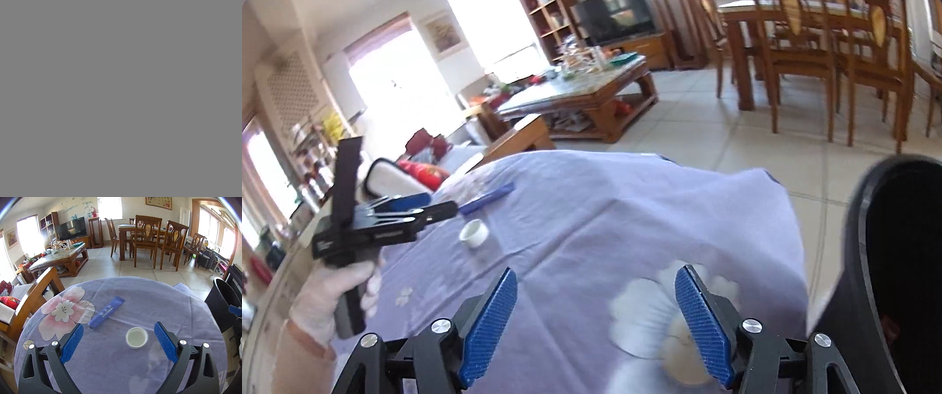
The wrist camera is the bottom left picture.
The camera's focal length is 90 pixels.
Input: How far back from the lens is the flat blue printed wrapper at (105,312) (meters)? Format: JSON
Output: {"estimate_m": 0.19}
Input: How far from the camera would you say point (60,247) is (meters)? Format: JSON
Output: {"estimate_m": 1.70}
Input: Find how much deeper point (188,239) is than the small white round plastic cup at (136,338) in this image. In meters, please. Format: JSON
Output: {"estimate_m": 1.80}
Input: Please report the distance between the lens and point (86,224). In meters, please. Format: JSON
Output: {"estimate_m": 2.28}
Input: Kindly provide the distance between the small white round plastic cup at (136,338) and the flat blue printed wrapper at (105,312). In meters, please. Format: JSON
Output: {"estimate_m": 0.08}
